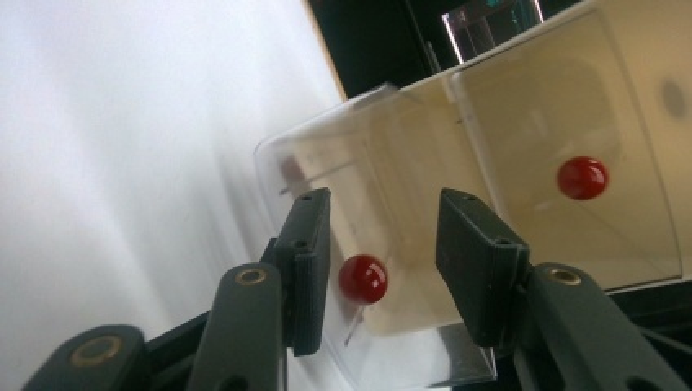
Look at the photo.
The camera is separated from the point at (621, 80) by 138 mm.
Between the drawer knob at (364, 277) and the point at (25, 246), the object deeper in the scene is the drawer knob at (364, 277).
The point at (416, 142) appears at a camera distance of 172 mm.
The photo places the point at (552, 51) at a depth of 146 mm.
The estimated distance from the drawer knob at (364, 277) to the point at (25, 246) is 91 mm.
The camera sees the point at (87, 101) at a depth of 111 mm.
